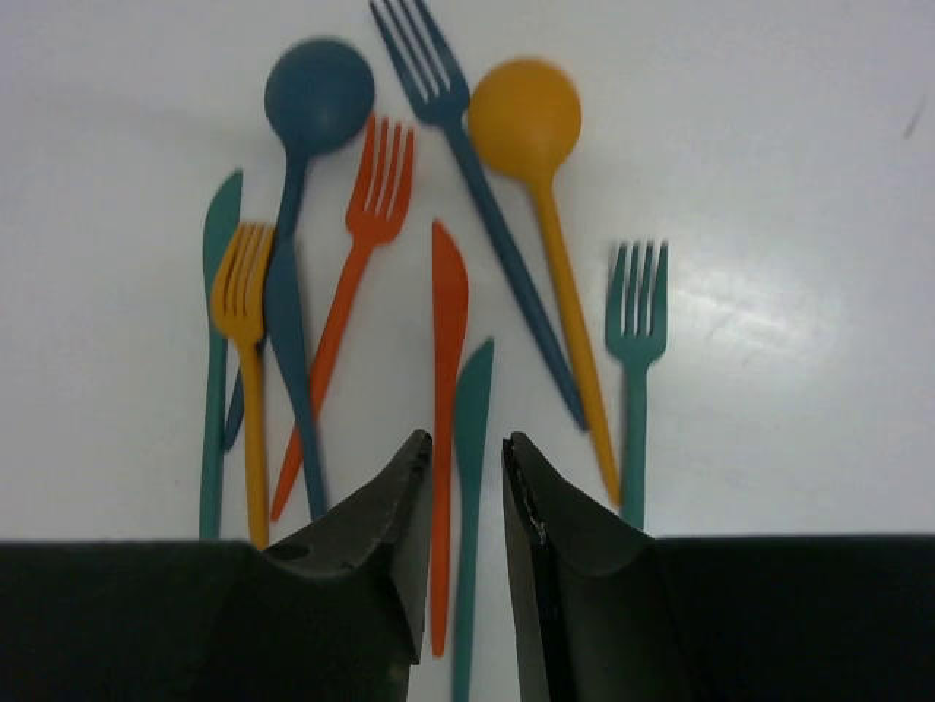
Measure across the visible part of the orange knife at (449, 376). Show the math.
True size ≈ 15.0 cm
Edge pixels: (449, 590), (450, 236)
Apparent size = sqrt((450 - 449)^2 + (590 - 236)^2) = 354 px
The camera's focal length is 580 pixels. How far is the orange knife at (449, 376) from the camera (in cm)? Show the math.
Depth = focal length * true size / apparent size = 580 * 15.0 / 354 = 24.6 cm
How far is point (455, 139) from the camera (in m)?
0.21
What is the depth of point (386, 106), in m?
0.22
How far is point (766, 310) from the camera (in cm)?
21.3
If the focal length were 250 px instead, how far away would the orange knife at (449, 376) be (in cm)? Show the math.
Depth = focal length * true size / apparent size = 250 * 15.0 / 354 = 10.6 cm
